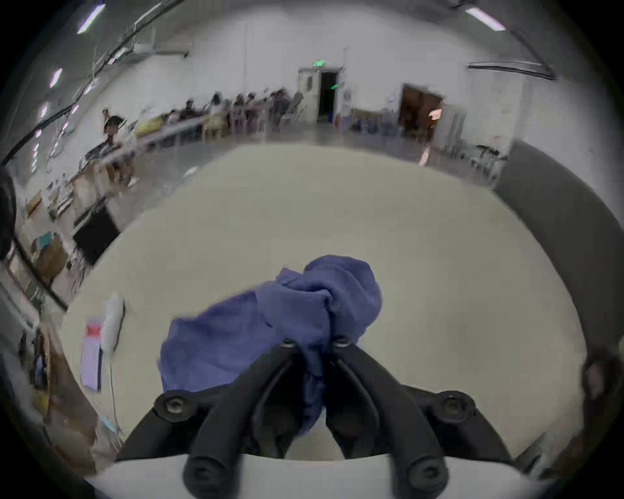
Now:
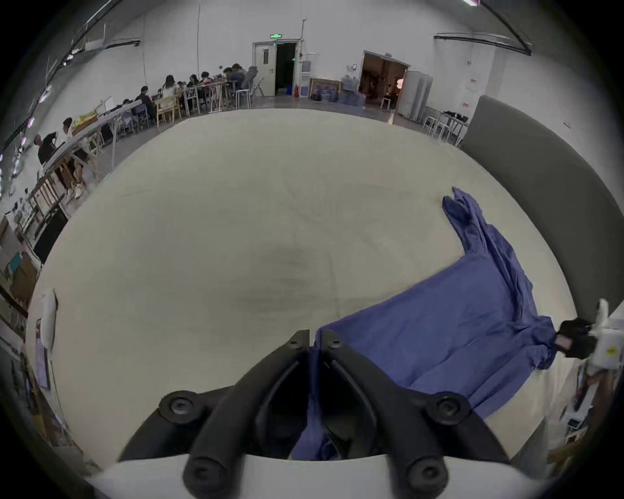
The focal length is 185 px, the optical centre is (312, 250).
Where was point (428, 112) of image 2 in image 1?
[462, 146]
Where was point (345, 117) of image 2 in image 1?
[394, 162]
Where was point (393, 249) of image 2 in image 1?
[443, 299]
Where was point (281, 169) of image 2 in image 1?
[358, 222]
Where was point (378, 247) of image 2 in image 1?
[434, 297]
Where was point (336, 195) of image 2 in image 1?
[403, 252]
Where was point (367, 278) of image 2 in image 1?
[427, 320]
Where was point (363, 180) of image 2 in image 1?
[420, 238]
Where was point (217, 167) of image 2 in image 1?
[300, 212]
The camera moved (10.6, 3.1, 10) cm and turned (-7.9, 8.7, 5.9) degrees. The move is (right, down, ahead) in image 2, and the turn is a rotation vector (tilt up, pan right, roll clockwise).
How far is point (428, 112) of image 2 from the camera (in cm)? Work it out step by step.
Match in image 1: (462, 146)
Lens distortion: too large to triangulate
Depth by eye ≈ 421.6 cm
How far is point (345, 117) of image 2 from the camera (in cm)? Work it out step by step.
Match in image 1: (394, 162)
Lens distortion: too large to triangulate
Depth by eye ≈ 83.8 cm
